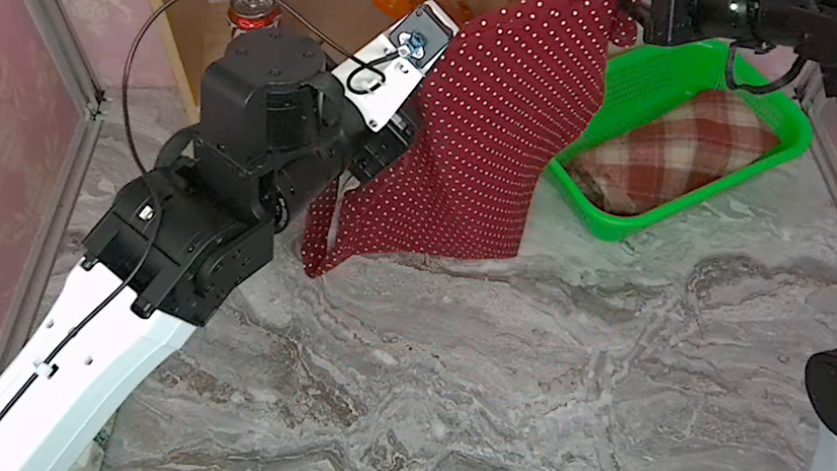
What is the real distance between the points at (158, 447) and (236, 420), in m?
0.09
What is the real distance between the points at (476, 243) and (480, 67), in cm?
31.6
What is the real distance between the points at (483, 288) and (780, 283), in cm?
39.7
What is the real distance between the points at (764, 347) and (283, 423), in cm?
60.5
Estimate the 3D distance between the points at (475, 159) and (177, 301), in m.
0.39
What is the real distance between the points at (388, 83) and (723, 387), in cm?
66.5
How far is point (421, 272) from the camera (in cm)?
101.7
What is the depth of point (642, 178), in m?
1.04
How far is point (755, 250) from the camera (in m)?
1.04
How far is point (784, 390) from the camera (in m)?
0.92
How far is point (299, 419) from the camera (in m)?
0.89
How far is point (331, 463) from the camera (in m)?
0.86
